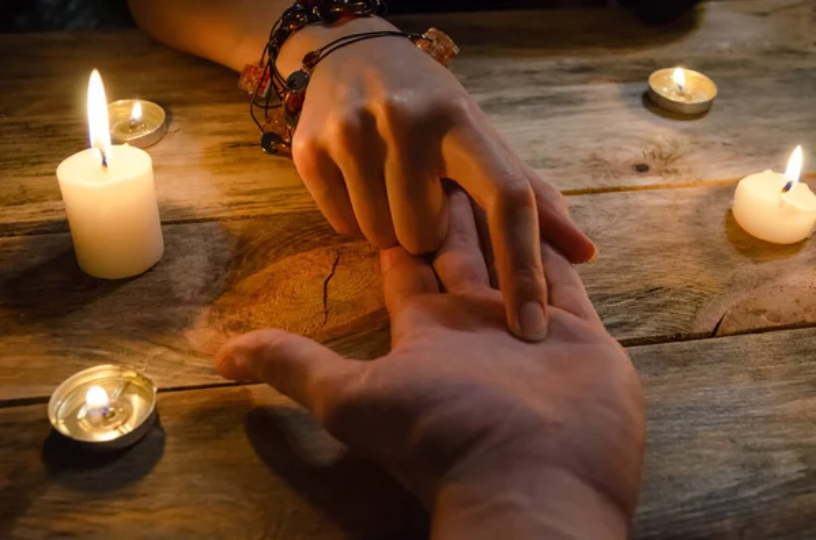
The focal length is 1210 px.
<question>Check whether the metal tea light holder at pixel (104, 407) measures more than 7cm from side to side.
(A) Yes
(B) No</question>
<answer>(B)</answer>
